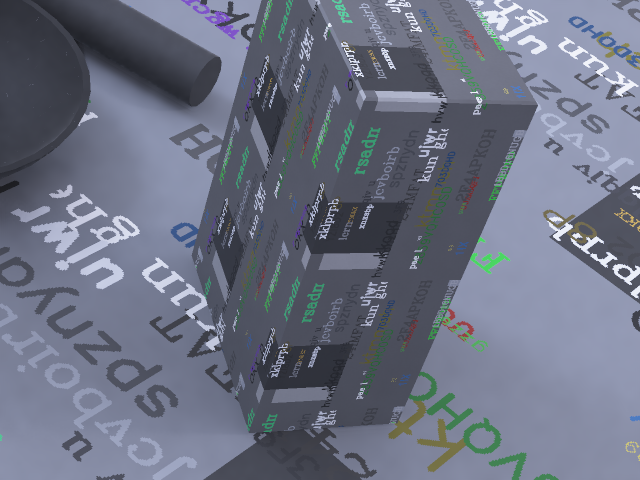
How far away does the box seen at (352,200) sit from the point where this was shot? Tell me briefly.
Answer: The depth at the box seen at (352,200) is 456 millimeters.
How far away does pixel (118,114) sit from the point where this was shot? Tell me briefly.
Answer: The depth at pixel (118,114) is 640 millimeters.
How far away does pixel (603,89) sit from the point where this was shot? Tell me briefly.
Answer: The depth at pixel (603,89) is 756 millimeters.
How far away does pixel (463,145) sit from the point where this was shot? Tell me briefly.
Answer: The depth at pixel (463,145) is 453 millimeters.
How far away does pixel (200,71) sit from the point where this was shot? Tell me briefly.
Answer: The depth at pixel (200,71) is 639 millimeters.
